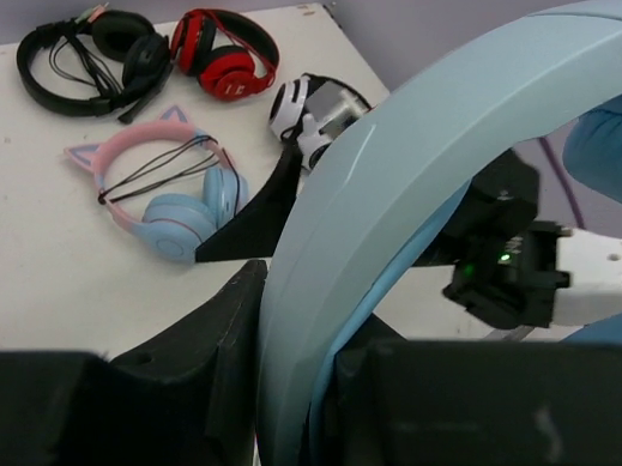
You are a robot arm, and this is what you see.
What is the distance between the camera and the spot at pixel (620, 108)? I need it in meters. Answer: Looks like 0.107m.
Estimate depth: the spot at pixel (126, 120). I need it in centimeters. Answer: The camera is 63.8cm from the spot at pixel (126, 120).
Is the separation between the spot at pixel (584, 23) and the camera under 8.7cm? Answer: yes
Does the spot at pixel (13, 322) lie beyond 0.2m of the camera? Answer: yes
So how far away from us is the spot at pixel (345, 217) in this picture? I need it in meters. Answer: Roughly 0.078m.
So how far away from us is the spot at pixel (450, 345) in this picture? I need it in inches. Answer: I'd say 1.4in.
